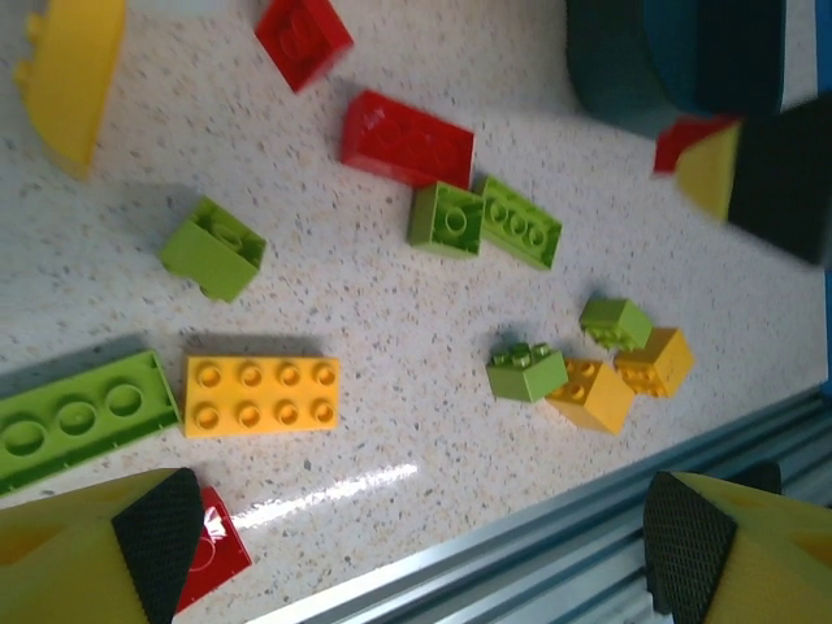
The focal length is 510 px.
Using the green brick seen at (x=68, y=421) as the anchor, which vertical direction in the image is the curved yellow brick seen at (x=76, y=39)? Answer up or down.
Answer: up
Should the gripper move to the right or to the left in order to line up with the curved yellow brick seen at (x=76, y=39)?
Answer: left
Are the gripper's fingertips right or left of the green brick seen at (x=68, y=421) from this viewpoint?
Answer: right
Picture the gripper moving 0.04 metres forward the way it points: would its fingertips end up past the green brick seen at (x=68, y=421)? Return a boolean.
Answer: False
